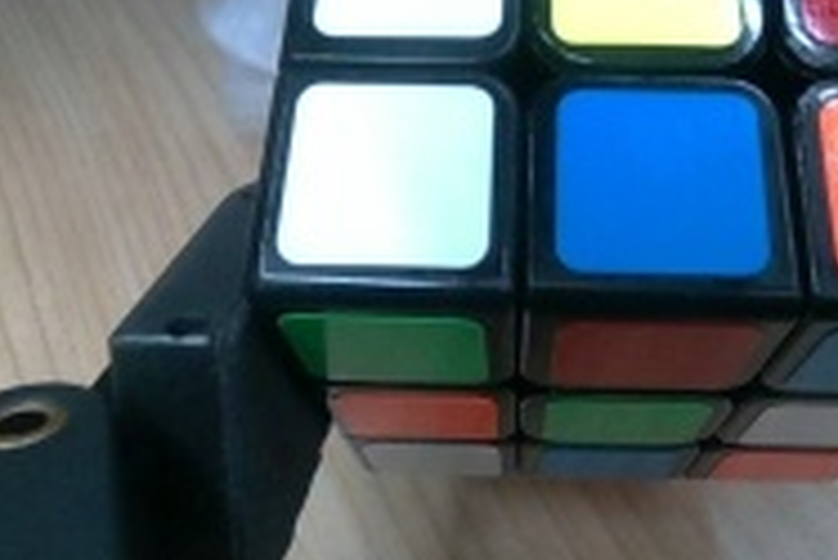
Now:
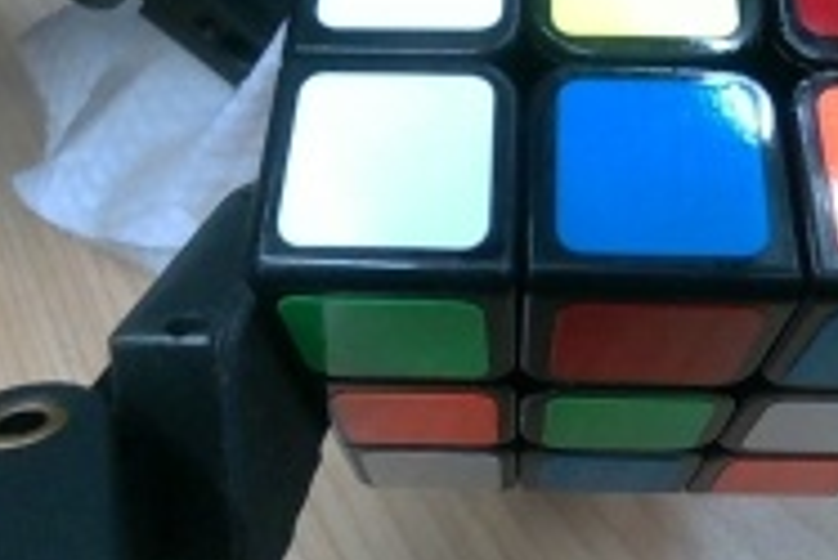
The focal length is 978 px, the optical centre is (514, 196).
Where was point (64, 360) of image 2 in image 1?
hidden
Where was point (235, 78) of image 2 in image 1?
out of view
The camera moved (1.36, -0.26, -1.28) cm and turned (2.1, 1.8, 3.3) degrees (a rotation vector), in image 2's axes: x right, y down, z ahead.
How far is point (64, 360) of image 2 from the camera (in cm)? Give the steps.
In image 1: hidden, so can't triangulate
Depth ≈ 16.1 cm
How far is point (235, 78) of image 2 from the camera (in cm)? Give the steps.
In image 1: out of view, so can't triangulate
Depth ≈ 13.6 cm
